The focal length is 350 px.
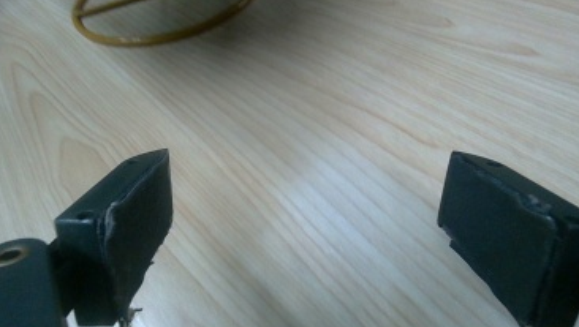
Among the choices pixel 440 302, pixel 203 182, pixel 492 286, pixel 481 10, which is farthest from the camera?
pixel 481 10

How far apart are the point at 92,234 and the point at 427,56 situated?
0.661ft

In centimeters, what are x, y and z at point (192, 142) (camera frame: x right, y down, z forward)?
(-5.1, -1.1, 17.6)

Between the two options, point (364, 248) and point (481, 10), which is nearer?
point (364, 248)

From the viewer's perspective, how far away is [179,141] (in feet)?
0.58

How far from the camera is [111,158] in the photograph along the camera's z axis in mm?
173

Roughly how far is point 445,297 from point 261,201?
0.257 ft

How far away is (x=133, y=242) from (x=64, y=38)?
0.837 ft

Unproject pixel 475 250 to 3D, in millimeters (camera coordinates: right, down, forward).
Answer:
(44, 21, 85)

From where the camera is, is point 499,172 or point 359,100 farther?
point 359,100

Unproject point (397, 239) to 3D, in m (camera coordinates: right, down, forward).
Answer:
(0.042, 0.030, 0.137)

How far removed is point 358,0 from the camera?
251 millimetres

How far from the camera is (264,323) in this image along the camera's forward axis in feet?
0.40

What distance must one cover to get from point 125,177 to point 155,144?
10.7 centimetres

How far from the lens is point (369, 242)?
13.7 centimetres

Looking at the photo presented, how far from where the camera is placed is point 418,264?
5.14 inches

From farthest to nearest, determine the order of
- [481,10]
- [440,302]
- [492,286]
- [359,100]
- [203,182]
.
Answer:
1. [481,10]
2. [359,100]
3. [203,182]
4. [440,302]
5. [492,286]

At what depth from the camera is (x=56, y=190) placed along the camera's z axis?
0.16 meters

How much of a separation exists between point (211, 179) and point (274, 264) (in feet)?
0.17

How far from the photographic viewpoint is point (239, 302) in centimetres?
12.6

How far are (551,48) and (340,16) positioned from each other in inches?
4.94

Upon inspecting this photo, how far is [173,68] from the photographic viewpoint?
217 millimetres
